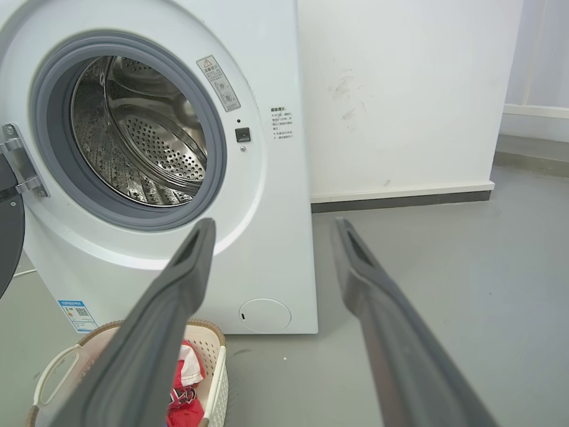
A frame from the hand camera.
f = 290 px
the surface at <553, 251> depth value ... 866 mm
sensor-to-white wall near <412, 89> distance ... 968 mm
sensor-to-surface at <24, 284> distance ... 979 mm
